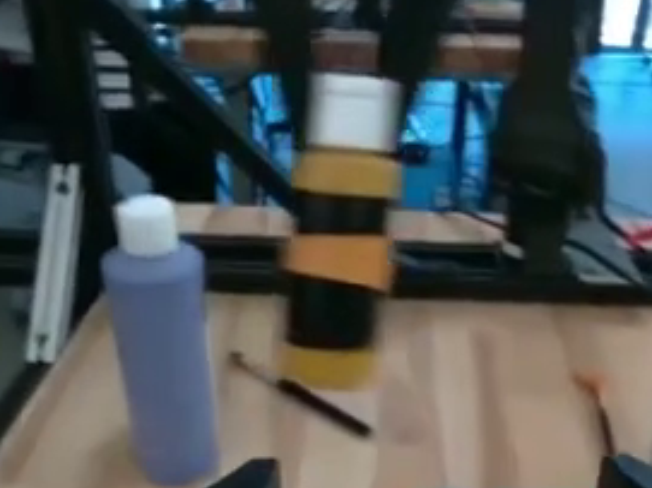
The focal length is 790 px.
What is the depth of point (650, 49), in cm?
450.5
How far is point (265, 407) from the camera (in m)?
0.522
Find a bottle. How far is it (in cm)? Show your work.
Location: (155, 265)
Edges: (117, 343), (206, 336)
Span in pixels = sqrt((206 - 117)**2 + (343 - 336)**2) = 89 px
Physical span ~ 4.5 cm
Depth = focal length * physical span / span in pixels = 790 * 4.5 / 89 = 39.9 cm
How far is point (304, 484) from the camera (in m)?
0.461
